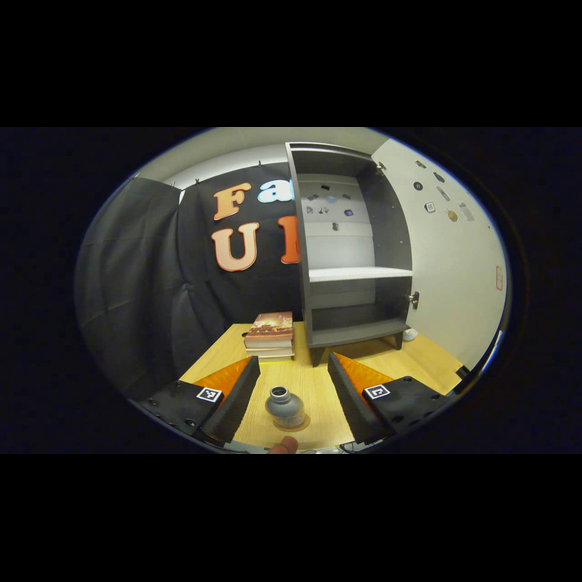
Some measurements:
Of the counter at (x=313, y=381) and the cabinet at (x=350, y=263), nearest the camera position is the counter.
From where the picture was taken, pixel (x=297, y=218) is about 34cm away.
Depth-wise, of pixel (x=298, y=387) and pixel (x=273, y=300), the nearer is pixel (x=298, y=387).
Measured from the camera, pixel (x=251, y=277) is 88cm away.
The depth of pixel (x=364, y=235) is 64cm.
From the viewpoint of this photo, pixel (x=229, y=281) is 90cm away.
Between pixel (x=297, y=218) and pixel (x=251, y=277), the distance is 62cm.
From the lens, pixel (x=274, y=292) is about 90cm away.
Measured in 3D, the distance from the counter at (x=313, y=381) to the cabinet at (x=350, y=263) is 61cm.
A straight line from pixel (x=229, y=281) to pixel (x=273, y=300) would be 33cm long.
